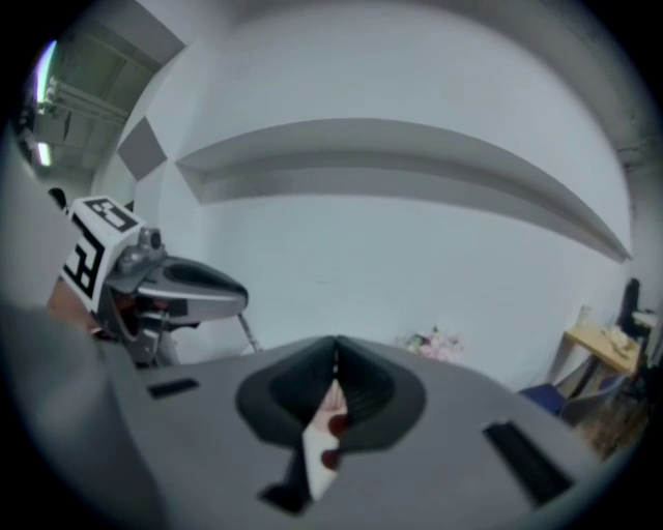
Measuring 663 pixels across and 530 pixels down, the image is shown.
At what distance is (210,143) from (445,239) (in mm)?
869

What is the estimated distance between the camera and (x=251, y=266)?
57.2 centimetres

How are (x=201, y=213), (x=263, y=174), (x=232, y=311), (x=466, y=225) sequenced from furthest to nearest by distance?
(x=201, y=213)
(x=263, y=174)
(x=466, y=225)
(x=232, y=311)

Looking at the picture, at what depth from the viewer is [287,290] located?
560 mm

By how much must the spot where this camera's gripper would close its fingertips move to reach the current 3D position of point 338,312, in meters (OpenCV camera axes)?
(0.023, 0.128, 0.434)

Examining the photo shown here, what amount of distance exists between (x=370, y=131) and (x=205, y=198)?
2.407 feet

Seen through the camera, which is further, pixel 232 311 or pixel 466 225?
pixel 466 225

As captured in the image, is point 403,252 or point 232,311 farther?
point 403,252

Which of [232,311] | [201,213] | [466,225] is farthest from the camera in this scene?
[201,213]

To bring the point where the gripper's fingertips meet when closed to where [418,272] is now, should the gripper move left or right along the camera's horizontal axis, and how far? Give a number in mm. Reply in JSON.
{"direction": "right", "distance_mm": 295}

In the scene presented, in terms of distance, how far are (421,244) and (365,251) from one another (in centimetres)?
19.3

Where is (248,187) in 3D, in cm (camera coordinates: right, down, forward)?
(-34.1, -29.3, 54.2)

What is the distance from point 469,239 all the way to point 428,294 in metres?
0.257

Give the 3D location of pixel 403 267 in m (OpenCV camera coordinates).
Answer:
(0.235, 0.021, 0.499)

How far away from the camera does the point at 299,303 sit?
21.98 inches

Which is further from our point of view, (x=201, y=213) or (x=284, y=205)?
(x=201, y=213)

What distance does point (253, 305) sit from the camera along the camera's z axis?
59.0cm

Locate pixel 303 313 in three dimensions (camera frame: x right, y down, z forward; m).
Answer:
(-0.115, 0.194, 0.561)

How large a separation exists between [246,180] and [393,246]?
0.618 meters

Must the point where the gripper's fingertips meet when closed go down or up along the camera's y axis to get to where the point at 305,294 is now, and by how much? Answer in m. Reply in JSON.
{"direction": "down", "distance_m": 0.067}

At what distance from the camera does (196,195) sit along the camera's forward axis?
1.812 ft

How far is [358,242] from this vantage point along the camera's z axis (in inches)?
20.09

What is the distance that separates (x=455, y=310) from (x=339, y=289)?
0.450 metres

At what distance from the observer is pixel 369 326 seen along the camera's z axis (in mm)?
530

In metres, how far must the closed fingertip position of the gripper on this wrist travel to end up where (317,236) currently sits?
0.444

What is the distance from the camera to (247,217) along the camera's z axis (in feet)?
1.820

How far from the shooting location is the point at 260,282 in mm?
573
